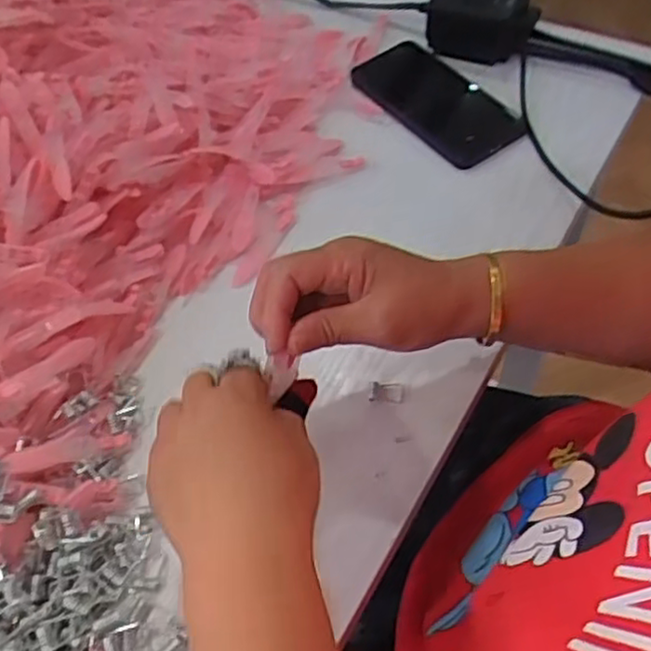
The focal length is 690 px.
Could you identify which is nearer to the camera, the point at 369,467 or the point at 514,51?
the point at 369,467

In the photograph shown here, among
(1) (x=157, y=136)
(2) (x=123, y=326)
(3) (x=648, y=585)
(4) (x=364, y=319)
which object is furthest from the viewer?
(1) (x=157, y=136)

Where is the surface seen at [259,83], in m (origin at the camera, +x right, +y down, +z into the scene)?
(-0.060, -0.217, 0.622)

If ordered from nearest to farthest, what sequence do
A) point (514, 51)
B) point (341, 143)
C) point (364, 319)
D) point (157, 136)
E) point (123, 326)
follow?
point (364, 319)
point (123, 326)
point (157, 136)
point (341, 143)
point (514, 51)

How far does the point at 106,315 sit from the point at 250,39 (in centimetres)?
37.0

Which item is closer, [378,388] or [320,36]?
[378,388]

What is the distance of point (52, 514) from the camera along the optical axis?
0.395 metres

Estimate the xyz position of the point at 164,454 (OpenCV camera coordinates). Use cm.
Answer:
(-7.8, 6.2, 33.7)

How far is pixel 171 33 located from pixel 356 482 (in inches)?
18.82

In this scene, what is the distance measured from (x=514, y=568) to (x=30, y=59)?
0.545 metres

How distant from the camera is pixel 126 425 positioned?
45.9 centimetres

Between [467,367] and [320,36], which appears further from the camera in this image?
[320,36]

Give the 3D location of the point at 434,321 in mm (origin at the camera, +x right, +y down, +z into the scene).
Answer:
(60, -2, 379)

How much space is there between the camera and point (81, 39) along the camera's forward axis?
62.7 cm

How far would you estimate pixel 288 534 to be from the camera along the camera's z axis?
0.300 meters

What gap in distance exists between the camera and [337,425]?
45.0 cm

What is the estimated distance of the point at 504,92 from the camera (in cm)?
64.6

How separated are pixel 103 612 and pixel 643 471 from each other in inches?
11.45

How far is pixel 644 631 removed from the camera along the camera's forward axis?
0.870 feet

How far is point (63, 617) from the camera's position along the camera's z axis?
14.73 inches

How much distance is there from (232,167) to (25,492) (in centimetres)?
29.8

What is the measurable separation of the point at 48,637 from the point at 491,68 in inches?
23.77

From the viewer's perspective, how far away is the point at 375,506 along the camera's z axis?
41.8 centimetres
